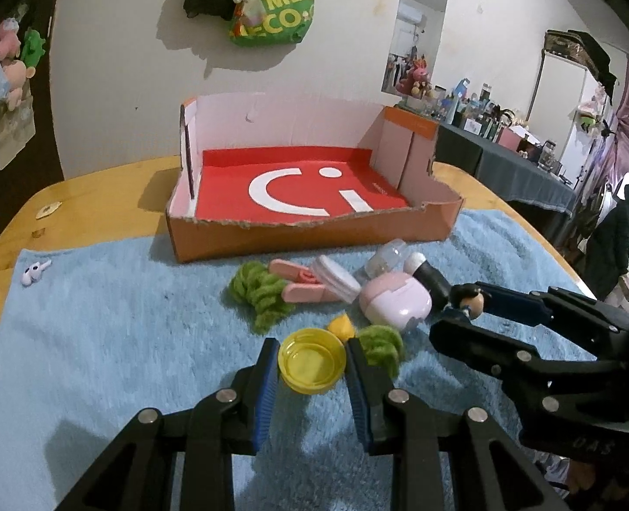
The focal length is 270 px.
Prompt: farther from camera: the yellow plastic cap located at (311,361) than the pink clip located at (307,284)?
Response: no

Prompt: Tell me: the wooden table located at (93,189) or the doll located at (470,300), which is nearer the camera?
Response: the doll

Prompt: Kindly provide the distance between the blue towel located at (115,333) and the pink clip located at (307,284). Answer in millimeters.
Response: about 139 millimeters

